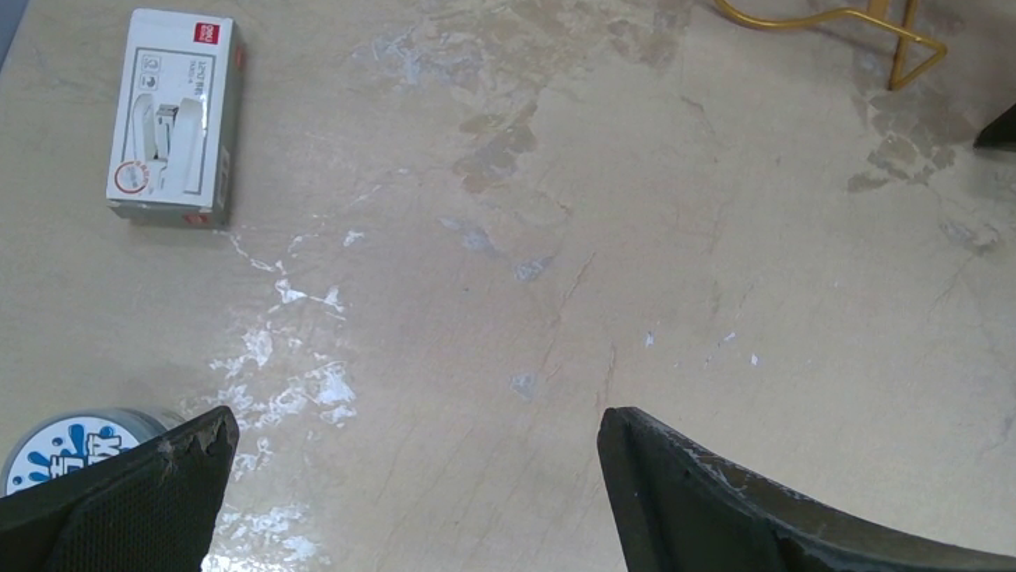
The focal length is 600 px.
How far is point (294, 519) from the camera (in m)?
0.33
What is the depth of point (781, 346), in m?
0.38
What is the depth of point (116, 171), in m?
0.31
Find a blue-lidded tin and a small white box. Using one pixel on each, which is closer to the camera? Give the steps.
Blue-lidded tin: pixel (84, 437), depth ≈ 25.8 cm
Small white box: pixel (183, 59), depth ≈ 31.9 cm
Compare the depths: 25.8 < 31.9
Closer: blue-lidded tin
